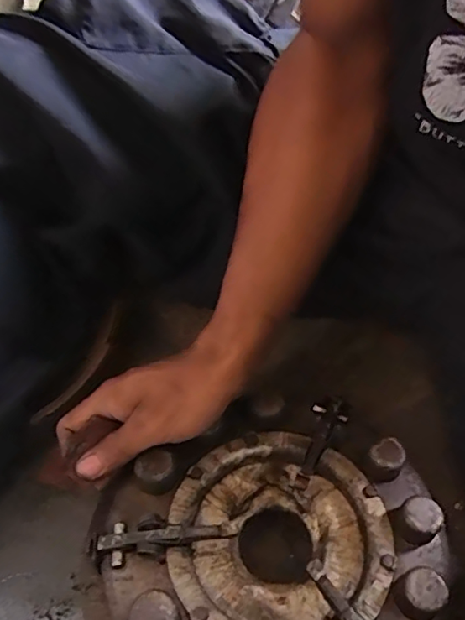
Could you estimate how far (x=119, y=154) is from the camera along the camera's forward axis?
0.428 meters

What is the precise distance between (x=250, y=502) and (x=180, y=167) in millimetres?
257

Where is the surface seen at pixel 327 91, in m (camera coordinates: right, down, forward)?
(0.065, -0.147, 0.383)

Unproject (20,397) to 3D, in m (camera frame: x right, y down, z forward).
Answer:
(-0.165, 0.069, 0.430)

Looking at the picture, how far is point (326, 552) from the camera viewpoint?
0.369 metres

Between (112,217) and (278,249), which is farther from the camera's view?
(112,217)

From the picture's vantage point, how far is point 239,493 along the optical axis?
39.5 centimetres

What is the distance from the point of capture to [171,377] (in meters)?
0.367

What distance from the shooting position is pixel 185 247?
0.452 m

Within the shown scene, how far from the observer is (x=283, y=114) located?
0.397m

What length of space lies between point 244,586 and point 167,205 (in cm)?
28.2

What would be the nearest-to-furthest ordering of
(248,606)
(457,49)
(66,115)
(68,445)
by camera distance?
(457,49), (248,606), (68,445), (66,115)

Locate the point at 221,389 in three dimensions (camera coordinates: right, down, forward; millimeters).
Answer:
(-8, 55, 372)

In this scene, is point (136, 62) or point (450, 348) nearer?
point (136, 62)

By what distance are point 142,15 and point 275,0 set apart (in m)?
0.142

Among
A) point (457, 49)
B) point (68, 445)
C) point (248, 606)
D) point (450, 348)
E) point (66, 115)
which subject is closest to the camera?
point (457, 49)

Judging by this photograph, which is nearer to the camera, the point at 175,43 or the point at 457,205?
the point at 457,205

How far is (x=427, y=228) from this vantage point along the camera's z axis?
0.398 meters

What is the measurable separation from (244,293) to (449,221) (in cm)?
15.0

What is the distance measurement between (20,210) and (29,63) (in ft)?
0.338

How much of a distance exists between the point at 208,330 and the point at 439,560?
220mm

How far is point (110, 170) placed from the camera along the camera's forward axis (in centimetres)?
42.8

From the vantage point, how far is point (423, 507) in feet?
1.180
